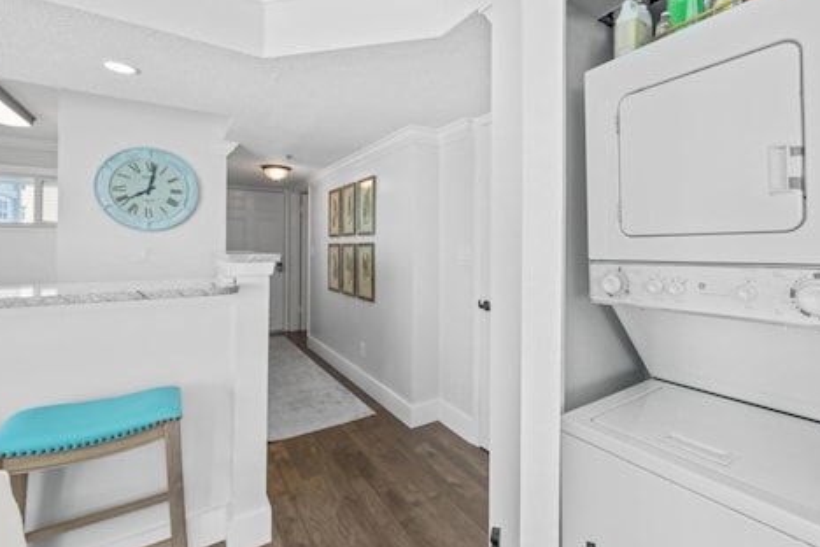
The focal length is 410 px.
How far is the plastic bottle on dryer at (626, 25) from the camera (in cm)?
103.8
